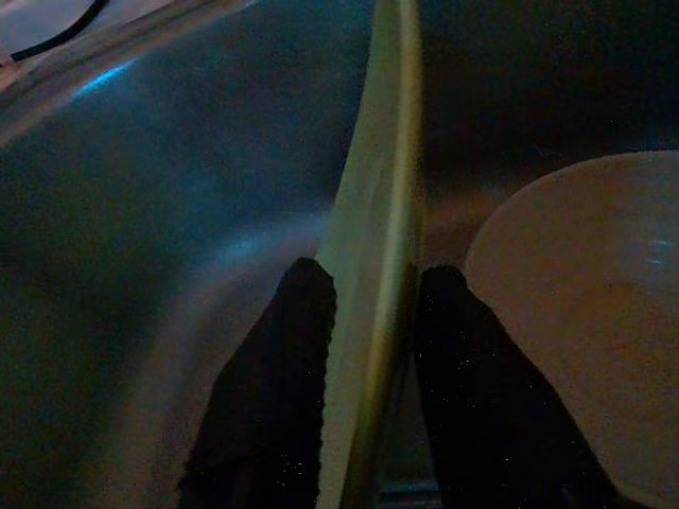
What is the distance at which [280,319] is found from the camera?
74 millimetres

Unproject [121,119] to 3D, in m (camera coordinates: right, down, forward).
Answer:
(-0.127, -0.075, 0.250)

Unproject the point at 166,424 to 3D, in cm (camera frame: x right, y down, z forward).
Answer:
(-10.8, 11.3, 26.7)

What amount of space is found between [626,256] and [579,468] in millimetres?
226

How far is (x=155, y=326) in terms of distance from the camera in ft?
0.969

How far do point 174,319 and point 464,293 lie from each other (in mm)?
264

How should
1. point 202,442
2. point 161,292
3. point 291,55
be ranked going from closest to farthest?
1. point 202,442
2. point 291,55
3. point 161,292

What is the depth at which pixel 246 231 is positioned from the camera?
1.020ft

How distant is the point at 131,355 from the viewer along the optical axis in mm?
282

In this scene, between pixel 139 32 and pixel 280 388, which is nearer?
pixel 280 388

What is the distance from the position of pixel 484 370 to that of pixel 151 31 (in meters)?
0.259

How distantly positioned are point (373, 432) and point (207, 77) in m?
0.227

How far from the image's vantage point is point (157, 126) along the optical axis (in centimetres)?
25.6

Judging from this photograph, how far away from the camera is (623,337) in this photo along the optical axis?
0.705 ft

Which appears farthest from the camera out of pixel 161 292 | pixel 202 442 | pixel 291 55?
pixel 161 292

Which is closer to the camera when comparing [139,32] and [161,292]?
[139,32]

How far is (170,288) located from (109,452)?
0.108 m

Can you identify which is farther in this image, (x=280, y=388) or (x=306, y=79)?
(x=306, y=79)

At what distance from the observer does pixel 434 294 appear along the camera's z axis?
0.081 metres

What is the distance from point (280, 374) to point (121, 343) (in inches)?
10.20

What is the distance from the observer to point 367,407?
71 millimetres

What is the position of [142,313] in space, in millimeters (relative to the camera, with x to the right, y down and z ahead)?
(-134, 47, 293)

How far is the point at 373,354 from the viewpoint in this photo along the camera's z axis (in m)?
0.074
